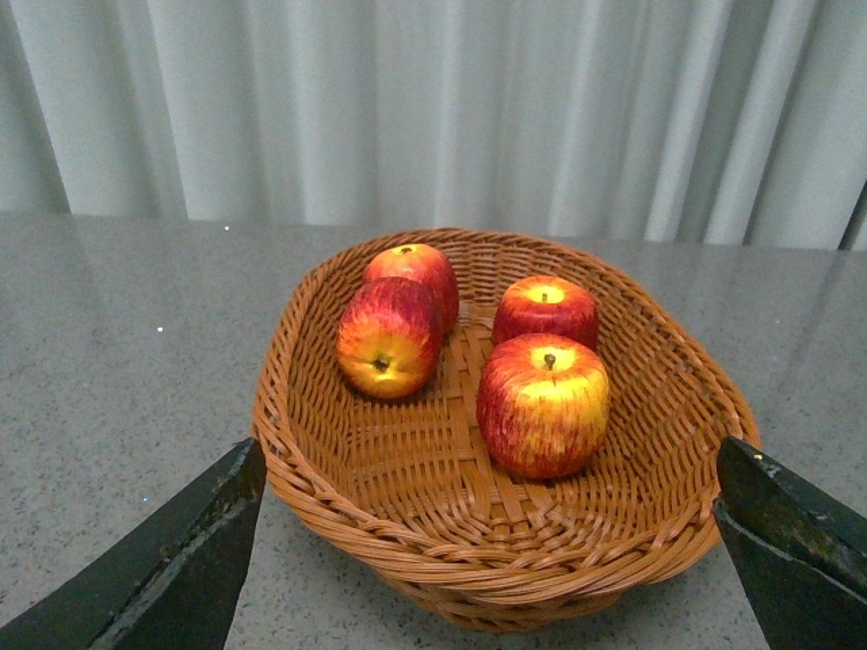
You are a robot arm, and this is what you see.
Question: Current distance from fingertips to the brown woven wicker basket seen at (398, 484)?
Answer: 0.186 metres

Question: Distance the end effector must still advance to draw even with the apple seen at (543, 398)?
Answer: 0.127 metres

Question: is the apple seen at (543, 398) more right than the gripper fingers
True or false?
Answer: True

